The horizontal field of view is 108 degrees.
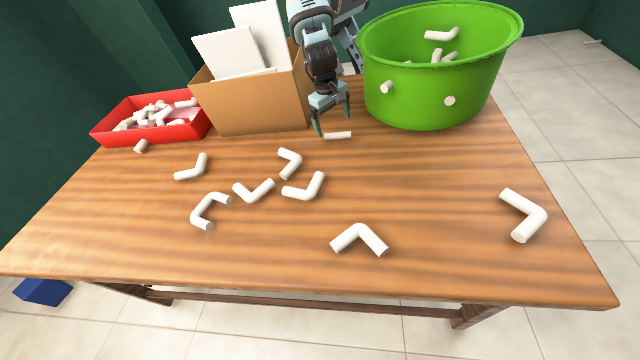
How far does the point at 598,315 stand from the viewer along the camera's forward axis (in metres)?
0.936

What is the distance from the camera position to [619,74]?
68.36 inches

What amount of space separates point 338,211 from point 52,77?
3.033m

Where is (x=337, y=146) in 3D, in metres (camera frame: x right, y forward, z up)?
(0.057, 0.774, 0.110)

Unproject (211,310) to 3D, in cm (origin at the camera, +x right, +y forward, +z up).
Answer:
(-56.5, 122.9, -67.9)

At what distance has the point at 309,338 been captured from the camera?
1071 mm

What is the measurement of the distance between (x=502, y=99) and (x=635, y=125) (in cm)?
70.3

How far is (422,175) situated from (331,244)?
1.035ft

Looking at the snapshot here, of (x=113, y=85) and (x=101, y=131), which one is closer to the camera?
(x=101, y=131)

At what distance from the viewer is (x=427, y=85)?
61.7cm

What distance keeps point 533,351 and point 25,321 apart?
8.543 ft

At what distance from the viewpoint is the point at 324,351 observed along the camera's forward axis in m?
1.030

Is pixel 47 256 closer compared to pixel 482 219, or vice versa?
pixel 482 219

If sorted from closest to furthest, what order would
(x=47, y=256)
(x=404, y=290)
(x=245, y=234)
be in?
(x=404, y=290)
(x=245, y=234)
(x=47, y=256)

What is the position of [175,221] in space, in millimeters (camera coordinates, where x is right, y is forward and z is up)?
(-430, 704, -124)

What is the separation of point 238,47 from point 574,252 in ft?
3.270

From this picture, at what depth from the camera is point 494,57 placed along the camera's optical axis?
1.913 ft

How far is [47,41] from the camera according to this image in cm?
209.2

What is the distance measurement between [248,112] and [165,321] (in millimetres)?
1201

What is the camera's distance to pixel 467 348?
0.948 meters

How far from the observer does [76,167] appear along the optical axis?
7.415 feet

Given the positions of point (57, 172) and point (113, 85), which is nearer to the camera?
point (57, 172)

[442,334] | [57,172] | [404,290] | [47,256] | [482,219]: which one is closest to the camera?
[404,290]
